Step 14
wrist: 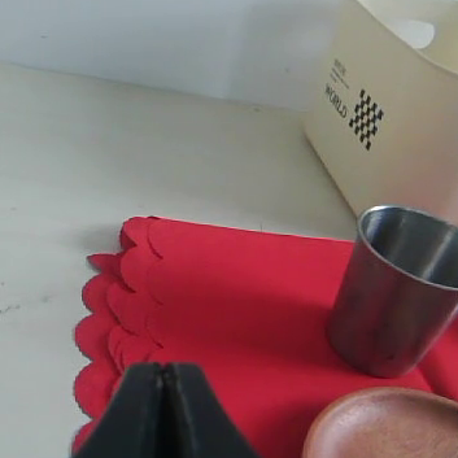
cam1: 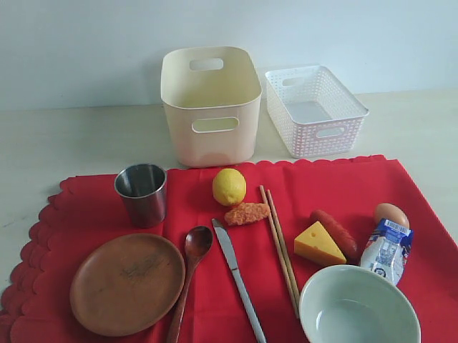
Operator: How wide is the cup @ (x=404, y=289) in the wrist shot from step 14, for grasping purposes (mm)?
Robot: Around 65 mm
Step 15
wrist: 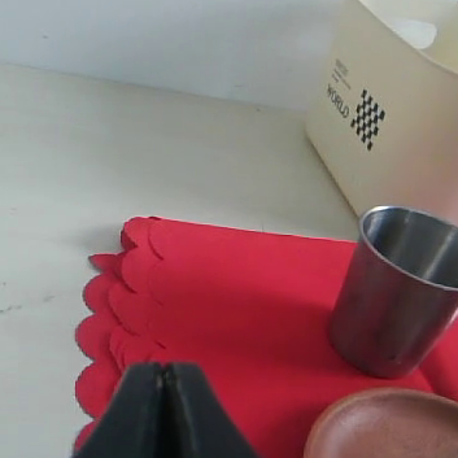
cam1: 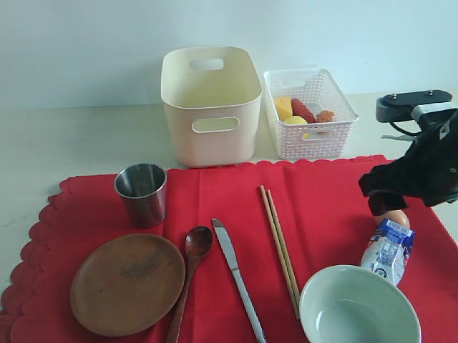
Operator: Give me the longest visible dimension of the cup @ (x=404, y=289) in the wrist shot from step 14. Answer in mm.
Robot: Around 98 mm
